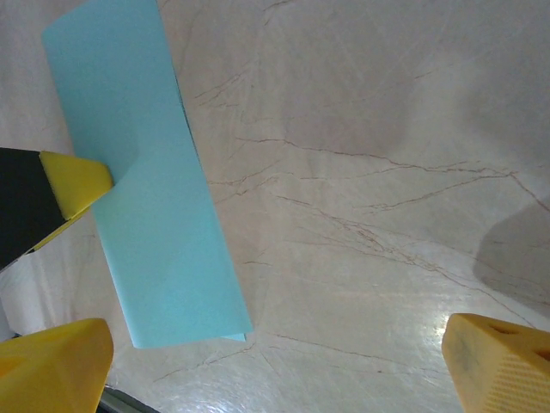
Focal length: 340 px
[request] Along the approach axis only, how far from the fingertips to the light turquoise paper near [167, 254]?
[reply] 10.7 cm.
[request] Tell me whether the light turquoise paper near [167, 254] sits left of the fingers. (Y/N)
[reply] Y.
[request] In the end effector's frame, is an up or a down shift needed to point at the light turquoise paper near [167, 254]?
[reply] Down.
